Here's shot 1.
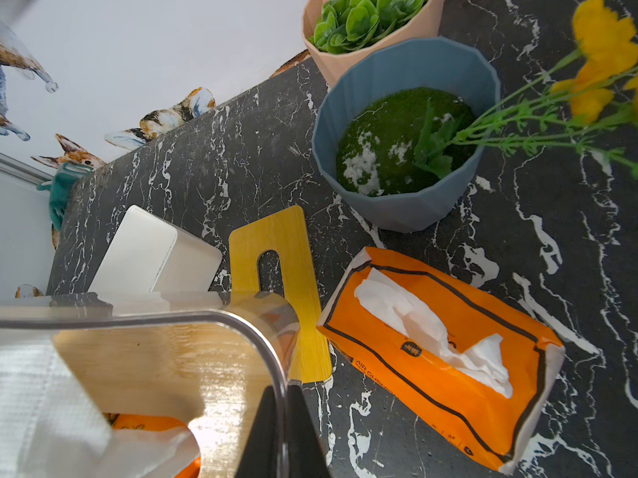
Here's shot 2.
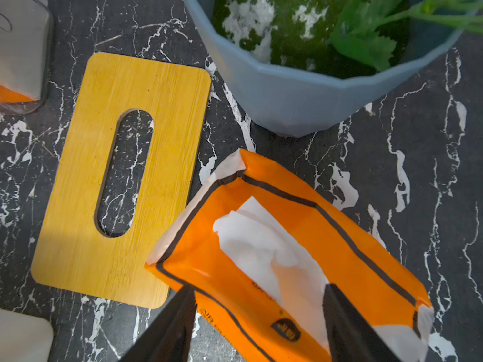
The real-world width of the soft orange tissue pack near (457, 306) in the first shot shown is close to 10 centimeters.
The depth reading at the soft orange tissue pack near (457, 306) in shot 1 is 21 centimeters.
